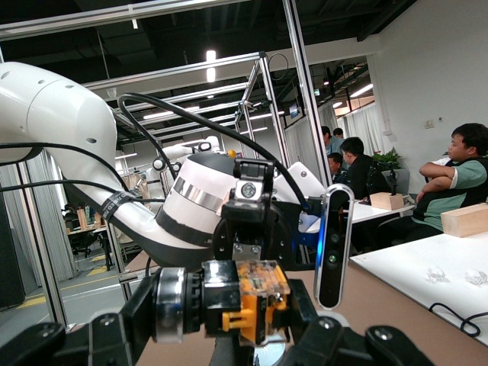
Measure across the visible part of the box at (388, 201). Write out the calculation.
Real span ≈ 23.2 cm
Endpoints: (370, 201), (402, 201)
Span in pixels = 402 − 370 = 32 px
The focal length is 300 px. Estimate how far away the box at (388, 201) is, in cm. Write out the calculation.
Distance from the camera = focal length × real span / span in pixels = 300 × 23.2 / 32 = 217.5 cm
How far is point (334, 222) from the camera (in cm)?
22.9
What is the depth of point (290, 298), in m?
0.14
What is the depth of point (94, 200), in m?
0.38
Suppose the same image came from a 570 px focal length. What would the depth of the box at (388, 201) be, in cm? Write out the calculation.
Distance from the camera = focal length × real span / span in pixels = 570 × 23.2 / 32 = 413.2 cm
